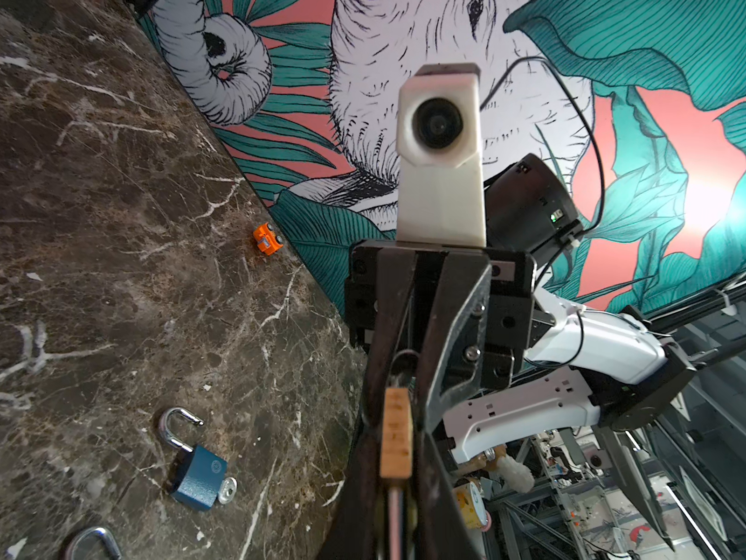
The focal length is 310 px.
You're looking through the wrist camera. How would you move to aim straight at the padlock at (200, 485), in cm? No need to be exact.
left: 16 centimetres; down: 18 centimetres
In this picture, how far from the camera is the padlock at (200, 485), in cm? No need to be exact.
about 26 centimetres
